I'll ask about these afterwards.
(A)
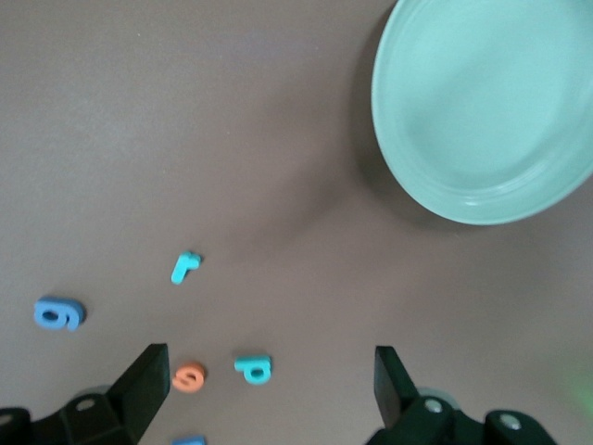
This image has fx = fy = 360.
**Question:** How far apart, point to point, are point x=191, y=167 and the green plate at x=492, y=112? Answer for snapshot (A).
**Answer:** 23.1 centimetres

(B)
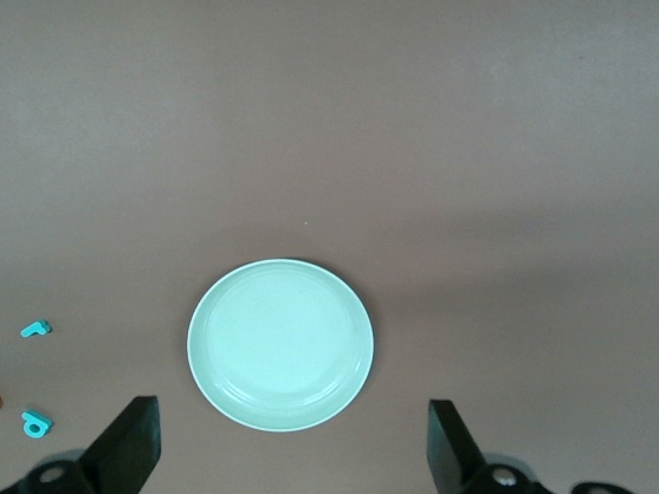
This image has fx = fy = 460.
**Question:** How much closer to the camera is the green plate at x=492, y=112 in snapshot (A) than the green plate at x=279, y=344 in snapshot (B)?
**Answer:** 23.9 centimetres

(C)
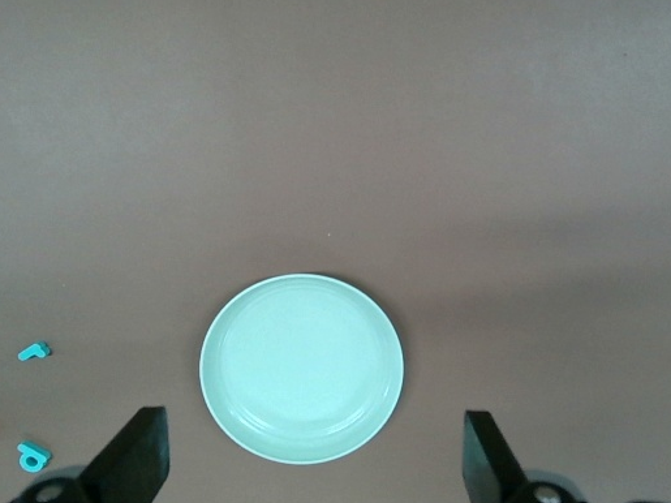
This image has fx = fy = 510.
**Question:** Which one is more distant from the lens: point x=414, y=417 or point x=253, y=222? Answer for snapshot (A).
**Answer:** point x=253, y=222

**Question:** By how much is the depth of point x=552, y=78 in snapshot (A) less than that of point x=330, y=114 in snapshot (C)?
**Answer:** 20.5 centimetres

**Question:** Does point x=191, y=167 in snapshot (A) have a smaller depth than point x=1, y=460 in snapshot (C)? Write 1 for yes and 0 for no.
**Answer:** 1

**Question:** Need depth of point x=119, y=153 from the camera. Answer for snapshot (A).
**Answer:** 25.5 centimetres

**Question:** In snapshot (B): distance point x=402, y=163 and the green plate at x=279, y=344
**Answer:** 23.8 centimetres

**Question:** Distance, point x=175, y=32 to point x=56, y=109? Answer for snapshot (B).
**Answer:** 14.3 centimetres

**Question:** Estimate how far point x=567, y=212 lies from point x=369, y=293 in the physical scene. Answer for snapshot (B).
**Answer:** 23.2 centimetres

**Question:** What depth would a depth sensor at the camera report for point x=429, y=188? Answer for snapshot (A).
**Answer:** 27.7 centimetres

